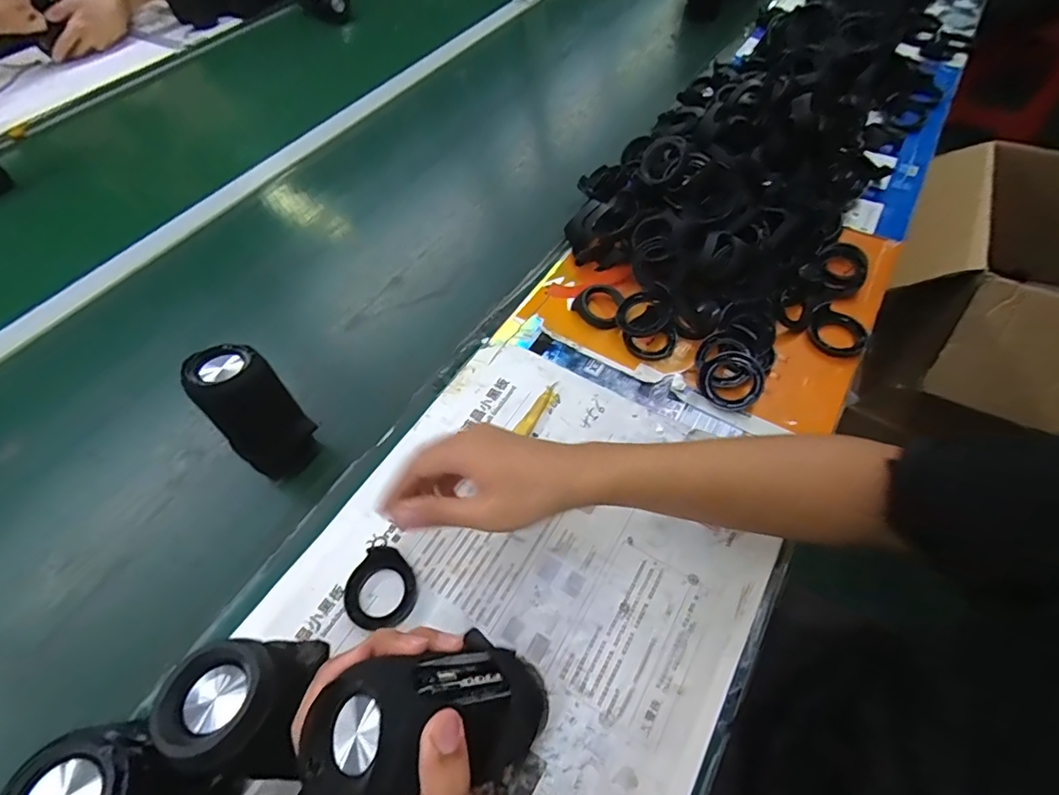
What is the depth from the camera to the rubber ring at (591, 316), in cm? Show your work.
Edge pixels: (571, 303), (622, 302)
Physical size parallel to the image plane ≈ 6.2 cm
Apparent size = √((622 - 571)² + (303 - 302)²) = 51 px
Focal length ≈ 500 px
Depth = focal length × physical size / apparent size = 500 × 6.2 / 51 = 60.8 cm
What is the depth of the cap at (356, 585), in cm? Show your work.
Edge pixels: (381, 544), (381, 628)
Physical size parallel to the image plane ≈ 7.3 cm
Apparent size = 628 - 544 = 84 px
Depth = focal length × physical size / apparent size = 500 × 7.3 / 84 = 43.5 cm
